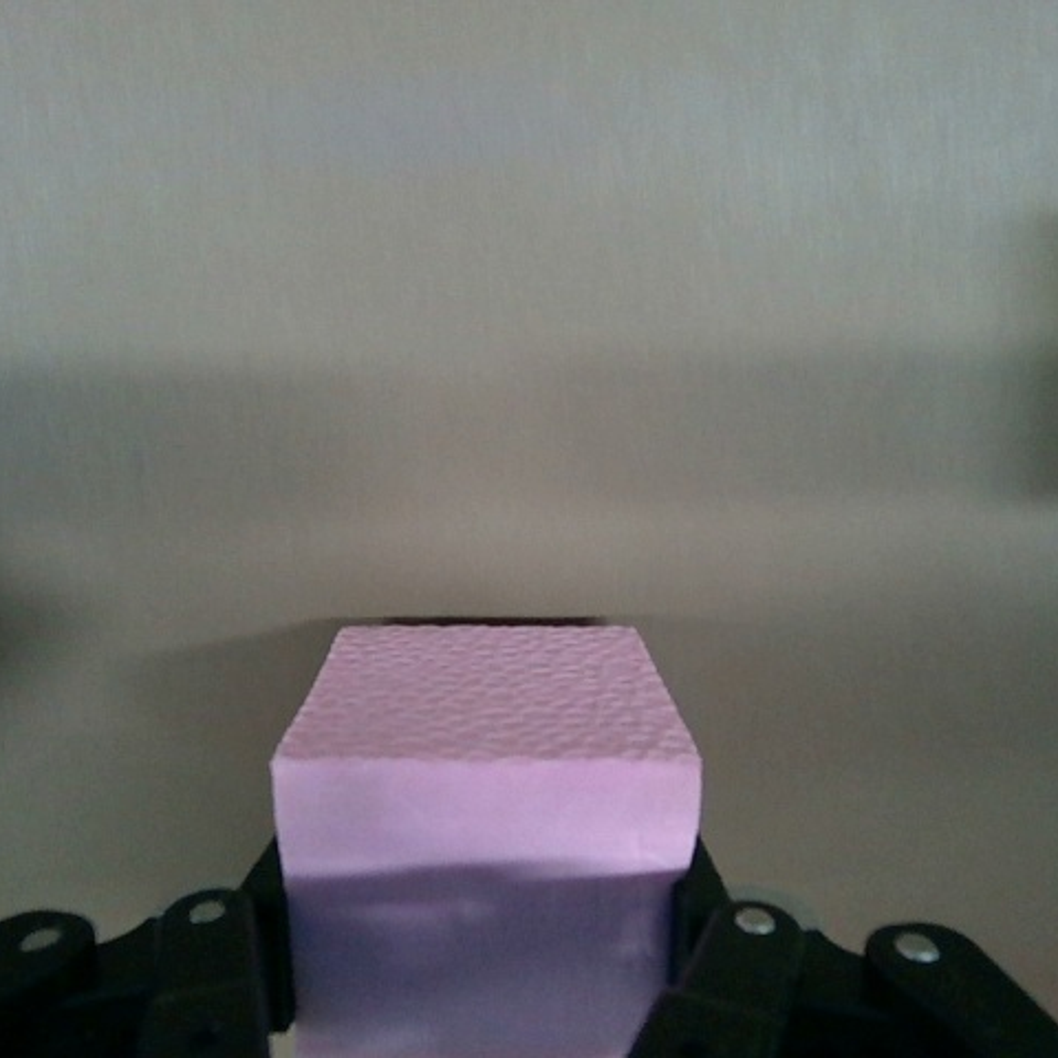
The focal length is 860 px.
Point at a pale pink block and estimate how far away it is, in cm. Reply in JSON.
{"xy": [486, 787], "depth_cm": 11.1}
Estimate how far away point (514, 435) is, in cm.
16.8
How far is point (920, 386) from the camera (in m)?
0.174
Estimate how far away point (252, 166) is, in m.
0.152
